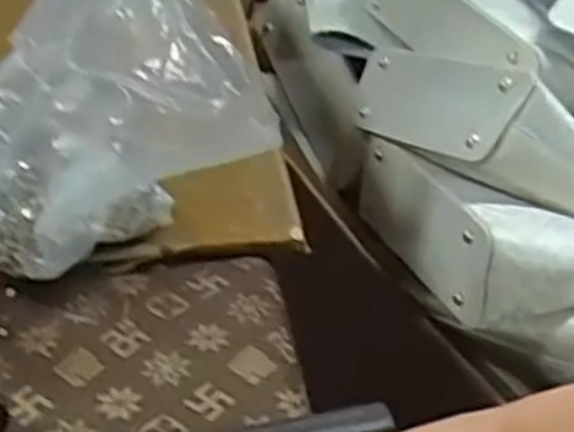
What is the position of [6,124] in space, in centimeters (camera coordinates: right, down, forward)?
(-16.0, -5.2, 50.9)

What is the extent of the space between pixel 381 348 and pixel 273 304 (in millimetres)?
206

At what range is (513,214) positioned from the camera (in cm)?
68.7

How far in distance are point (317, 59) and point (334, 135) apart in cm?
9.0

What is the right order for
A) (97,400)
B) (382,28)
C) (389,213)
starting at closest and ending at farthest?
(97,400)
(389,213)
(382,28)

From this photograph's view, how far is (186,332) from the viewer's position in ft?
1.65

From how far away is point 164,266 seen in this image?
0.54m

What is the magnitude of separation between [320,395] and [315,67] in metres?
0.42

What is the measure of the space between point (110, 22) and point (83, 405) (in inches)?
8.17

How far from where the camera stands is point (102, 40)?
0.48 m

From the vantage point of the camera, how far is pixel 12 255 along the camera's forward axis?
50.3 cm

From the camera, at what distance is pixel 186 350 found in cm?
49.1

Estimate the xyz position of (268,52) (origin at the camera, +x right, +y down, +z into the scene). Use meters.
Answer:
(-0.021, -0.198, 1.051)

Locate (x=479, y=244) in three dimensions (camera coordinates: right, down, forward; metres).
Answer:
(0.150, 0.022, 0.665)

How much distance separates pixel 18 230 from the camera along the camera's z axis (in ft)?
1.66

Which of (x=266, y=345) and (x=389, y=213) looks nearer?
(x=266, y=345)

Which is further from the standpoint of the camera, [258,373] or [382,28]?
[382,28]

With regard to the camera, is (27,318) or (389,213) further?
(389,213)

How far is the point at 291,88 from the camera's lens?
1.02 metres

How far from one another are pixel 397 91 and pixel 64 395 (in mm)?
536

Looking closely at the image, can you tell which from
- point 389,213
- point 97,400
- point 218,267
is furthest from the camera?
point 389,213

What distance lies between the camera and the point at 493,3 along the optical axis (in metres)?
0.84

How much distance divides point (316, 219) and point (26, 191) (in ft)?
1.19
